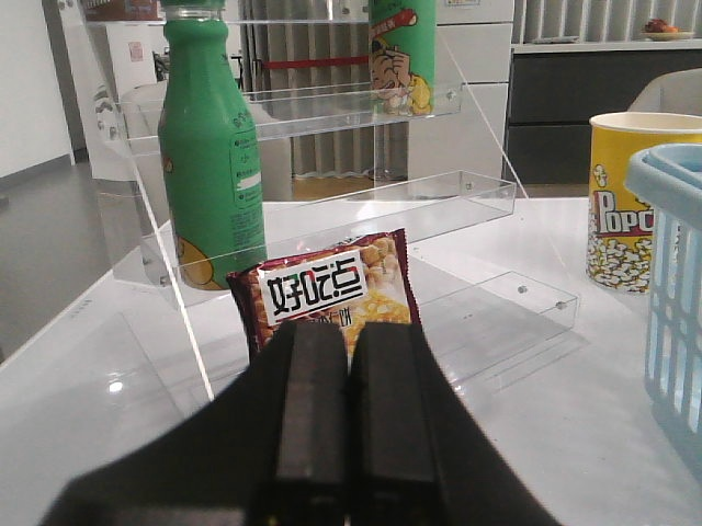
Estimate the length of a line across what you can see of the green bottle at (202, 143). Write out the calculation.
Actual size ≈ 6.5 cm
Edges: (159, 149), (257, 137)
Size in the image = √((257 - 159)² + (149 - 137)²) = 99 px
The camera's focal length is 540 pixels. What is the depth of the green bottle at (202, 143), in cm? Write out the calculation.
Distance from the camera = focal length · actual size / size in the image = 540 · 6.5 / 99 = 35.5 cm
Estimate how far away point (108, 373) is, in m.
0.468
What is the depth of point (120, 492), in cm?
5.9
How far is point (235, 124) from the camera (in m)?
0.354
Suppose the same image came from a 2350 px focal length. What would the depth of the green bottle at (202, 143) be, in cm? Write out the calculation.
Distance from the camera = focal length · actual size / size in the image = 2350 · 6.5 / 99 = 154.3 cm
